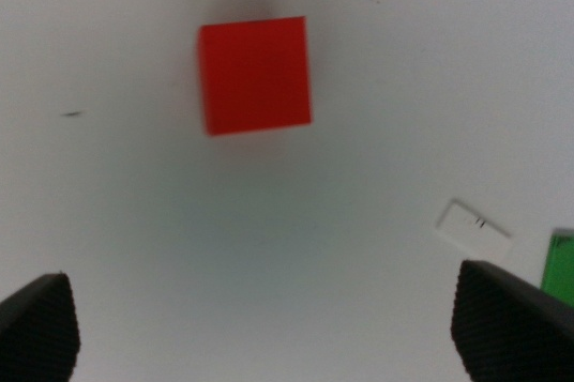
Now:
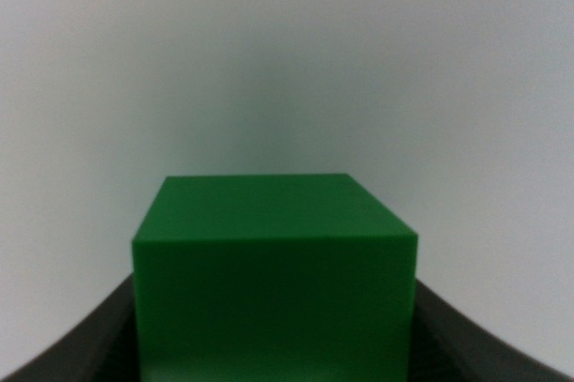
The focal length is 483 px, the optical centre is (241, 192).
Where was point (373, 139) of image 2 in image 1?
out of view
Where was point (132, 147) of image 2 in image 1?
out of view
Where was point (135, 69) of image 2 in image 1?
out of view
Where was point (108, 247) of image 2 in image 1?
out of view
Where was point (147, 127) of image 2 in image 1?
out of view
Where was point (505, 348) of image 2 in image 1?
on the gripper
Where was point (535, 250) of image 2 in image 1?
out of view
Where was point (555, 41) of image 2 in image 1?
out of view
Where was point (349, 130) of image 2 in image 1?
out of view
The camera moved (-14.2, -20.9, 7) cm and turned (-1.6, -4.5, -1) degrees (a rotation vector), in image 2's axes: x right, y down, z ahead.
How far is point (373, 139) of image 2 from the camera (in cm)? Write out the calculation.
In image 1: out of view, so can't triangulate
Depth by eye ~ 17.5 cm
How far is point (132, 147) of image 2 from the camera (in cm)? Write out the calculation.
In image 1: out of view, so can't triangulate
Depth by eye ~ 17.2 cm
